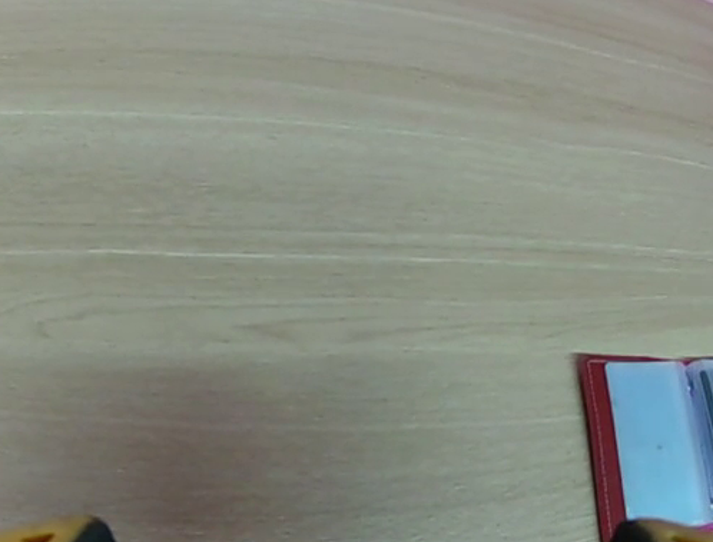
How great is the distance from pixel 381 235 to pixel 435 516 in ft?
0.468

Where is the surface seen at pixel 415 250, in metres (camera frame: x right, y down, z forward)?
(0.031, -0.010, 0.309)

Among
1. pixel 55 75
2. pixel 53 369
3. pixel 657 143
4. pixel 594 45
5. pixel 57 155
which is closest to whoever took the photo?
pixel 53 369

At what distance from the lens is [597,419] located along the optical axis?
0.276m

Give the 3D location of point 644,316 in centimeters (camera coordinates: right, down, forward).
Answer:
(17.0, 2.7, 32.4)

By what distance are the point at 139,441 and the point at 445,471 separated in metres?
0.132

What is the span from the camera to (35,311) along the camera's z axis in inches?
9.66

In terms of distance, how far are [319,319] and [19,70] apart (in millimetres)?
243

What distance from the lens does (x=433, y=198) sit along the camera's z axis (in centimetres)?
33.0

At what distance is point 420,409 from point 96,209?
18.3cm

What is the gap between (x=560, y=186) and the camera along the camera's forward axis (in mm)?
360

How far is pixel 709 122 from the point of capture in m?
0.457

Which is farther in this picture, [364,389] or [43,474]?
[364,389]

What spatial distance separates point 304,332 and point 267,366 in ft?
0.080

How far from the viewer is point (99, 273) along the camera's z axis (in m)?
0.262

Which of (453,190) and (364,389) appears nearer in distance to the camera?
(364,389)

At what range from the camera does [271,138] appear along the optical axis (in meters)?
0.325

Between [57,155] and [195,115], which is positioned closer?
[57,155]

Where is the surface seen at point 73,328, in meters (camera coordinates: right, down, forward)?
(-0.126, 0.026, 0.246)

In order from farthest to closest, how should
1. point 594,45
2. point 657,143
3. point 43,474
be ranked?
1. point 594,45
2. point 657,143
3. point 43,474

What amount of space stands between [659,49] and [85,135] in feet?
1.665

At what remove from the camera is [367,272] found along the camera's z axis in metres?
0.296

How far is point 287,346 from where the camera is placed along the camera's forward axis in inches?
10.51
